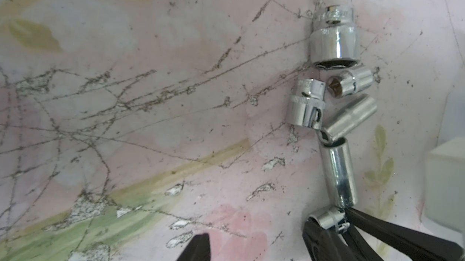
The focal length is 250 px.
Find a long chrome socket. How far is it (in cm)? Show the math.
Location: (334, 152)
Edges: (333, 143), (345, 208)
Apparent span = sqrt((345 - 333)**2 + (208 - 143)**2) = 66 px
True span ~ 4.8 cm
Distance = focal length * true span / apparent span = 250 * 4.8 / 66 = 18.2 cm
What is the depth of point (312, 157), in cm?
18.7
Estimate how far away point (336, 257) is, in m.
0.084
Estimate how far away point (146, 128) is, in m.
0.138
